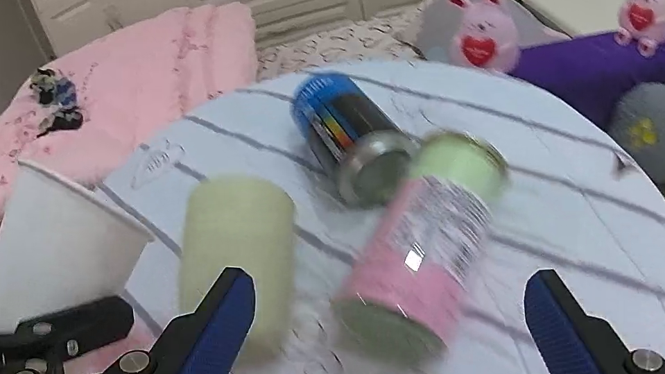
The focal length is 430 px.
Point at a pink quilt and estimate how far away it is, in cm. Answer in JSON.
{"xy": [139, 78], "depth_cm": 98.1}
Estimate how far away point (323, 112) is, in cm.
32.6
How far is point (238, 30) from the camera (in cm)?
127.6
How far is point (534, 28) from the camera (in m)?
1.08
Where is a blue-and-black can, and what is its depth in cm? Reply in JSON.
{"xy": [358, 144], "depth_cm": 29.0}
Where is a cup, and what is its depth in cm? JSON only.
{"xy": [66, 251], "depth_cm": 11.7}
